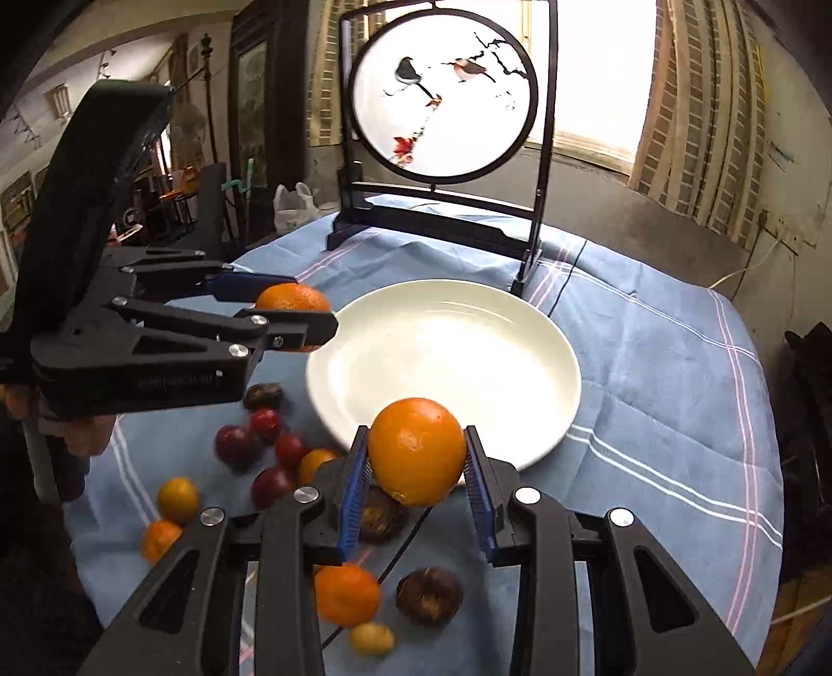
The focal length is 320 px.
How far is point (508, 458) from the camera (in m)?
0.23
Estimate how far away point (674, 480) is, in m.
0.21
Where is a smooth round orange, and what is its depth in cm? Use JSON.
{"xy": [417, 451], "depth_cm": 9.7}
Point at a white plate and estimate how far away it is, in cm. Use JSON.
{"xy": [472, 348], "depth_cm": 33.8}
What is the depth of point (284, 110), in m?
1.10
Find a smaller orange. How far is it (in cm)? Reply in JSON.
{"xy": [304, 468], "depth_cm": 21.1}
